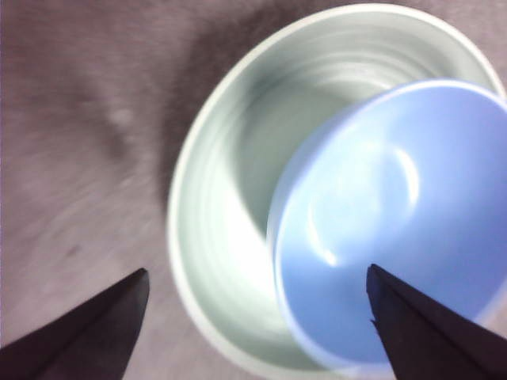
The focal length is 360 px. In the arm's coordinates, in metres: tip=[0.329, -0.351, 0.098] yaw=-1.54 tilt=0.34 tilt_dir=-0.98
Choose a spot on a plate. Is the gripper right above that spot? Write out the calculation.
Plate: at (214, 238)
Going straight down, the gripper lands at: (225, 227)
Error right in the image ≈ -0.006 m
Error up in the image ≈ -0.006 m
Image right, in the arm's axes = (cos(yaw), sin(yaw)) = (cos(-1.54), sin(-1.54)) = (0.031, -1.000)
Image up, in the arm's axes = (-sin(yaw), cos(yaw)) = (1.000, 0.031)
Move = error right × image right + error up × image up = -0.006 × (0.031, -1.000) + (-0.006) × (1.000, 0.031) = (-0.006, 0.006) m
Goal = tip + move = (0.329, -0.351) + (-0.006, 0.006) = (0.323, -0.345) m
Length of the move = √((-0.006)² + 0.006²) = 0.008 m
Lined up (within 0.02 m)? 0.008 < 0.02, so yes
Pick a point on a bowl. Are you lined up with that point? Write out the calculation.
Bowl: at (395, 221)
Going straight down, the gripper lands at: (225, 227)
Error right in the image ≈ 0.099 m
Error up in the image ≈ -0.004 m
Image right, in the arm's axes = (cos(yaw), sin(yaw)) = (cos(-1.54), sin(-1.54)) = (0.031, -1.000)
Image up, in the arm's axes = (-sin(yaw), cos(yaw)) = (1.000, 0.031)
Move = error right × image right + error up × image up = 0.099 × (0.031, -1.000) + (-0.004) × (1.000, 0.031) = (-0.001, -0.099) m
Goal = tip + move = (0.329, -0.351) + (-0.001, -0.099) = (0.328, -0.450) m
Length of the move = √((-0.001)² + (-0.099)²) = 0.099 m
Lined up (within 0.02 m)? 0.099 ≥ 0.02, so no
